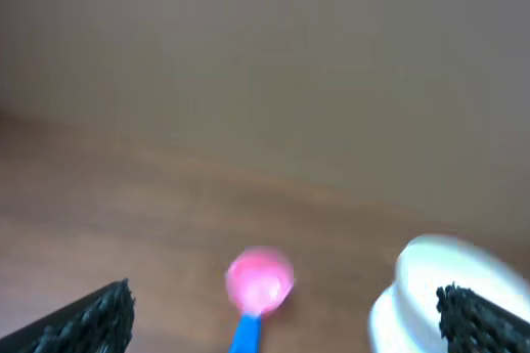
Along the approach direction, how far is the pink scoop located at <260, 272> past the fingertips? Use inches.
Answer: 10.3 inches
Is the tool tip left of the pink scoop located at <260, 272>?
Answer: no
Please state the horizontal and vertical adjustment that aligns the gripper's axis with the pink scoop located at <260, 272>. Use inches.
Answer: 1.7 inches left, 8.5 inches down
